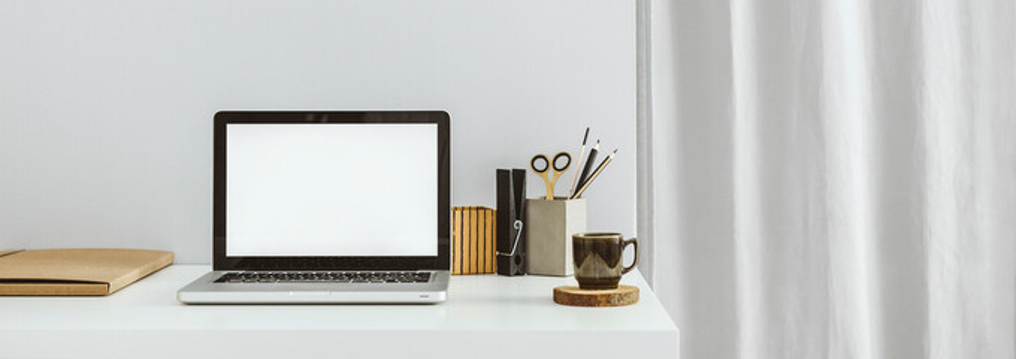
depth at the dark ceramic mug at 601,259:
151 cm
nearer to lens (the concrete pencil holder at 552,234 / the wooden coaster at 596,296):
The wooden coaster
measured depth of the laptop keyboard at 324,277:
158 cm
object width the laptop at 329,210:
32 cm
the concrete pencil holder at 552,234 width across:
8 cm
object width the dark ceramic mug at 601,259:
8 cm
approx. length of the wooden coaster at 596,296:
10 cm
